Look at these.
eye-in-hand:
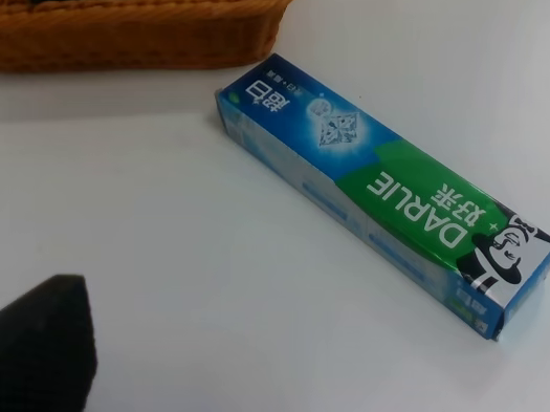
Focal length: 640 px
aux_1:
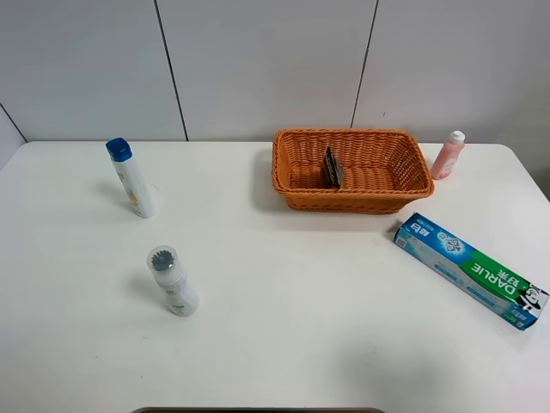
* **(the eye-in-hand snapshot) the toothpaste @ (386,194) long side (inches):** 9
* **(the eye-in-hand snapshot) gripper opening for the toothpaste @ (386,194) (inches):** 3
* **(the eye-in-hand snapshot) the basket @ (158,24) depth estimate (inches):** 17
